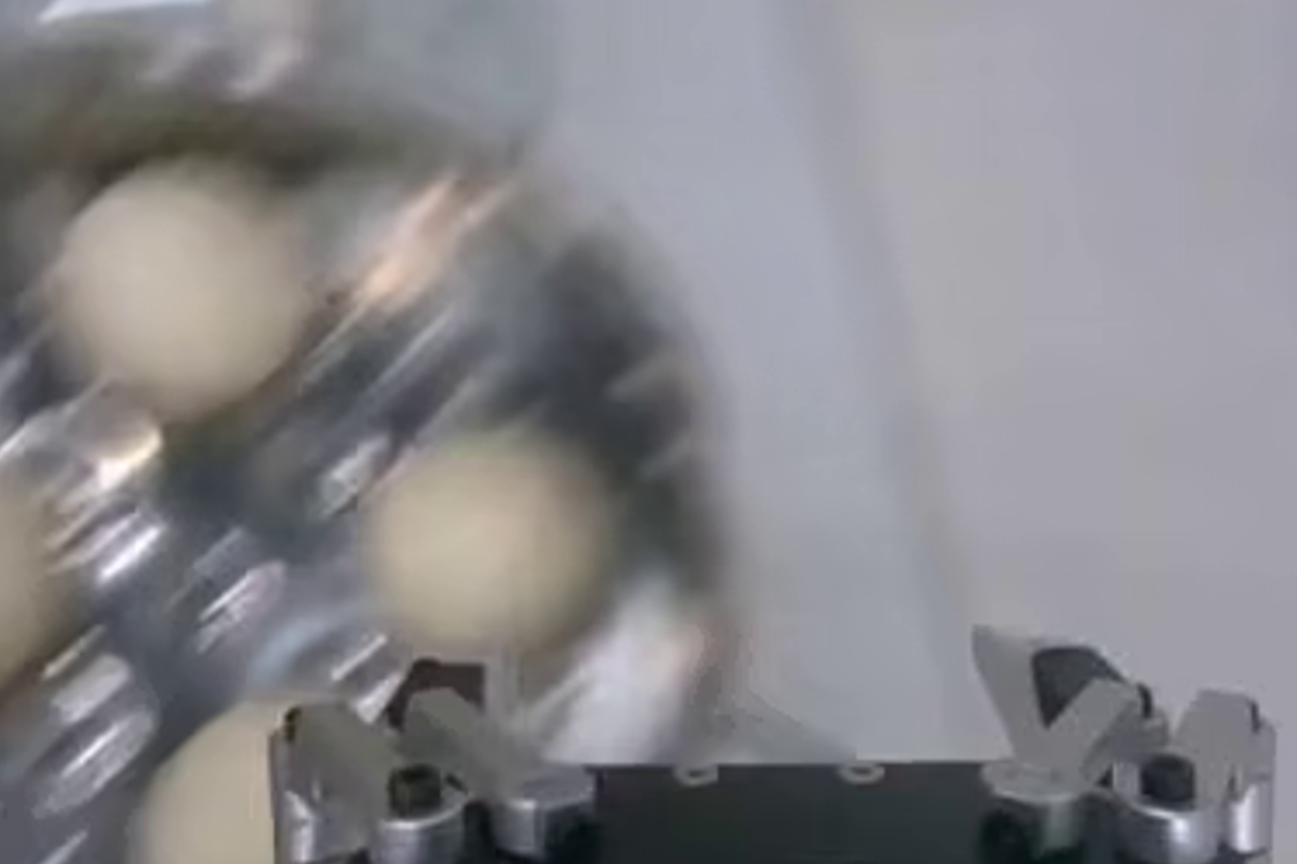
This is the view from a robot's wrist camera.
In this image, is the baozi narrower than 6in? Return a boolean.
True

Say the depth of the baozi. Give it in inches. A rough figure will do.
14

